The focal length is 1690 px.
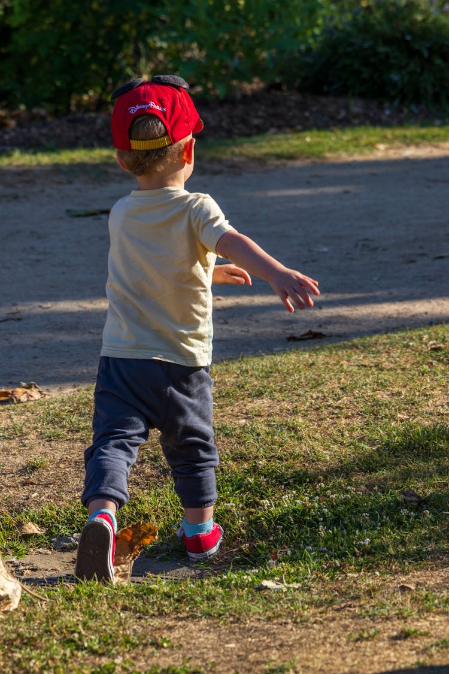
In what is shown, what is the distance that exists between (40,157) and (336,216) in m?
5.06

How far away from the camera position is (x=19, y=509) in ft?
22.5

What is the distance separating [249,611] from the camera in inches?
195

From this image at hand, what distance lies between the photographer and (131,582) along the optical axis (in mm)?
5770

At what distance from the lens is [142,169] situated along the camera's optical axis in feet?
18.6

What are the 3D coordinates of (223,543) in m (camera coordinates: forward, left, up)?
(6.33, 0.01, -0.77)

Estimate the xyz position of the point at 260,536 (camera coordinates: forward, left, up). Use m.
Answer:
(6.28, -0.13, -0.74)

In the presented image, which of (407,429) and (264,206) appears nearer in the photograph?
(407,429)

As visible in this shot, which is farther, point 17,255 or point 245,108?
point 245,108

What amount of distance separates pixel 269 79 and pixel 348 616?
64.1ft

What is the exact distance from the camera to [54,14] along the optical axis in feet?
75.6

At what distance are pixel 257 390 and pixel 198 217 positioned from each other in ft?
10.3

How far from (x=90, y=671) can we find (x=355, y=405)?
387 centimetres

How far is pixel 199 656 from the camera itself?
14.5ft

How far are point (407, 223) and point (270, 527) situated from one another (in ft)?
31.1

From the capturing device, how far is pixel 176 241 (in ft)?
18.3

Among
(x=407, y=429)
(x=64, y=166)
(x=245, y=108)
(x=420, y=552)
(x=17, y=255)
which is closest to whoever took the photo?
(x=420, y=552)

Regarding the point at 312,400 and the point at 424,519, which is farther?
the point at 312,400

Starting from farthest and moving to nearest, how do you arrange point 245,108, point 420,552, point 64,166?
point 245,108 → point 64,166 → point 420,552

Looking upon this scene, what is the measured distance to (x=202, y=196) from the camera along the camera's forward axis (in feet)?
18.4

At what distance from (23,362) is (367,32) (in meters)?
16.5

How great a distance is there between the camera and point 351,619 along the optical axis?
15.6ft

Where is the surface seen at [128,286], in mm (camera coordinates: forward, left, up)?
(5715, 325, 170)
